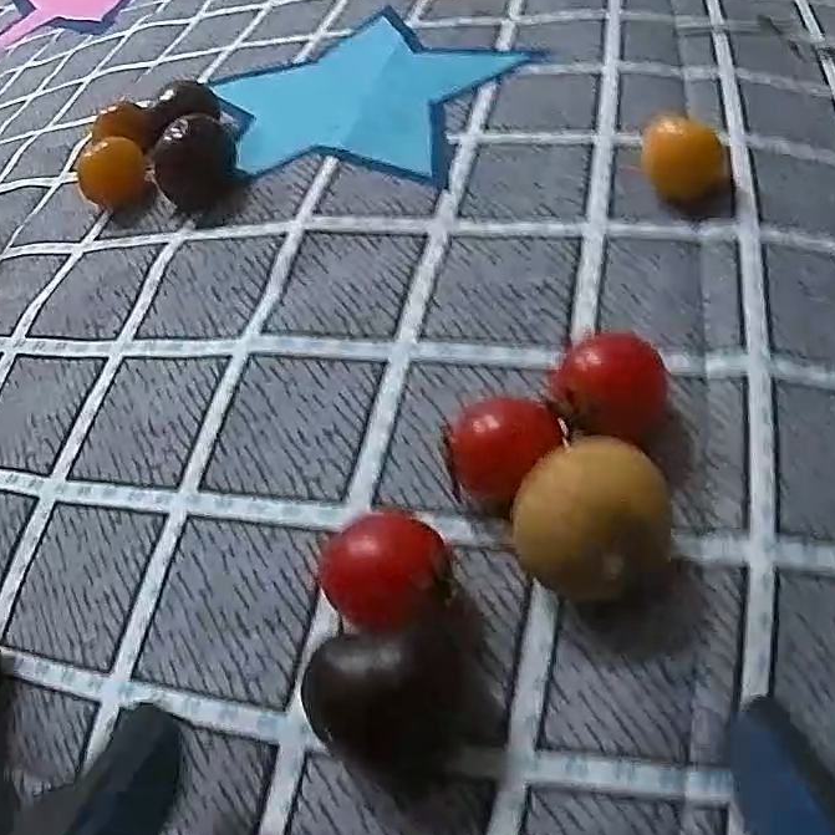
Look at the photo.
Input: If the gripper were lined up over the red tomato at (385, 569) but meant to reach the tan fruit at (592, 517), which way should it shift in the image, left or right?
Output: Right
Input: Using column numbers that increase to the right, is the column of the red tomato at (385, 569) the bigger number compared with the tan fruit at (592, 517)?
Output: No
